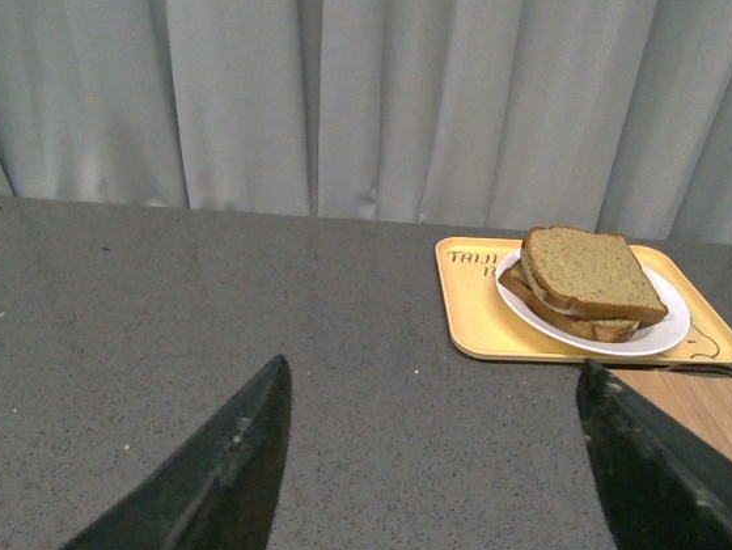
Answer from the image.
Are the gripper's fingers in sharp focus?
No, the dark gripper fingers at the bottom look blurry.
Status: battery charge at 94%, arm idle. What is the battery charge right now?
The battery charge is 94%.
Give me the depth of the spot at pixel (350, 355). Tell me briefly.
About 50.9 cm.
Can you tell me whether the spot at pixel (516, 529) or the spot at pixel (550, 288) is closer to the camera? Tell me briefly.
The spot at pixel (516, 529).
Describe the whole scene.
A sandwich made with brown bread sits on a white plate, which rests on a yellow tray at the right of a dark grey speckled surface. A light grey curtain hangs behind it, and two dark gripper fingers reach in from the bottom. Part of a wooden surface shows at the lower right.
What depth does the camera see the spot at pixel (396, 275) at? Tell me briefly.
Looks like 63.6 cm.
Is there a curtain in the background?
Yes, a pale grey curtain hangs across the back.
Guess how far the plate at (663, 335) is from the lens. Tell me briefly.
Approximately 51.4 cm.
